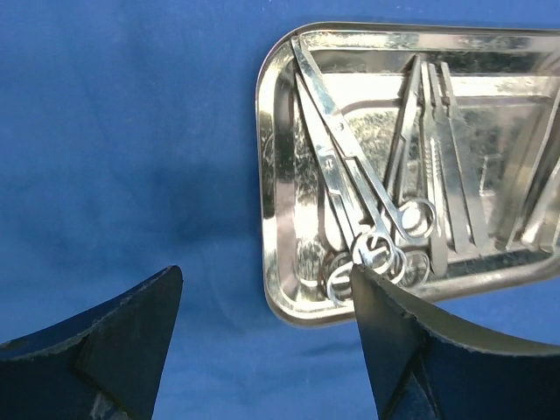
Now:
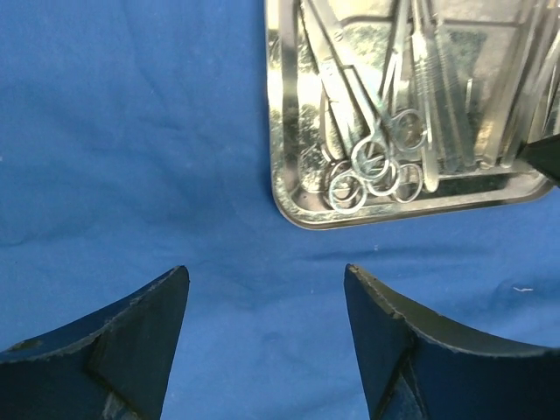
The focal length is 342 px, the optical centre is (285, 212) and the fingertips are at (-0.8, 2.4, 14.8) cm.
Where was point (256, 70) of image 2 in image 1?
[247, 166]
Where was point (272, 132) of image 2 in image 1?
[265, 226]
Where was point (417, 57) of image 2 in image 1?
[427, 141]
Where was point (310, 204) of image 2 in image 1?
[305, 298]
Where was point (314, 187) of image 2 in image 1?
[311, 279]
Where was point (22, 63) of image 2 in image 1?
out of view
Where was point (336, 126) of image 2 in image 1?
[337, 217]
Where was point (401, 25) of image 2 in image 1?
[410, 109]
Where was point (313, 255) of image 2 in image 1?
[309, 350]
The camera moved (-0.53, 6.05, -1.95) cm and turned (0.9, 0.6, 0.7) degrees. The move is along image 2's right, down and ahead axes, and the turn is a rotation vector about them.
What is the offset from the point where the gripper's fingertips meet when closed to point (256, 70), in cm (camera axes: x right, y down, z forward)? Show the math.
Match in image 1: (247, 166)
Lens distortion: small
Without the rotation = (247, 166) rotated by (-0.9, -0.6, -0.7) degrees = (243, 172)
Disparity in y = 172 - 70 = 102 px
Pixels from centre = 172 - 212 = -40 px
Depth = (focal length · move down - pixels from centre · move ahead) / disparity = (342 · 6.05 - (-40) · (-1.95)) / 102 = (2069.1 - 78) / 102 = 1991.1 / 102 = 19.5 cm
Right of the camera = (x - centre x) · depth / focal length = (256 - 285) · 19.5 / 342 = -1.7 cm
Down from the camera = (y - centre y) · depth / focal length = (70 - 212) · 19.5 / 342 = -8.1 cm
Offset = (right, down, depth) - fingertips = (-1.7, -8.1, 19.5) - (-0.8, 2.4, 14.8) = (-0.9, -10.5, 4.7) cm
Between the fingers? no
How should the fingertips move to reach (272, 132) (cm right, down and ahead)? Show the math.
Match in image 1: (265, 226)
Lens distortion: small
Without the rotation = (265, 226) rotated by (-0.9, -0.6, -0.7) degrees = (262, 232)
Disparity in y = 232 - 132 = 100 px
Pixels from centre = 232 - 212 = 20 px
Depth = (focal length · move down - pixels from centre · move ahead) / disparity = (342 · 6.05 - 20 · (-1.95)) / 100 = (2069.1 - (-39)) / 100 = 2108.1 / 100 = 21.1 cm
Right of the camera = (x - centre x) · depth / focal length = (272 - 285) · 21.1 / 342 = -0.8 cm
Down from the camera = (y - centre y) · depth / focal length = (132 - 212) · 21.1 / 342 = -4.9 cm
Offset = (right, down, depth) - fingertips = (-0.8, -4.9, 21.1) - (-0.8, 2.4, 14.8) = (0.0, -7.3, 6.3) cm
Between the fingers? no
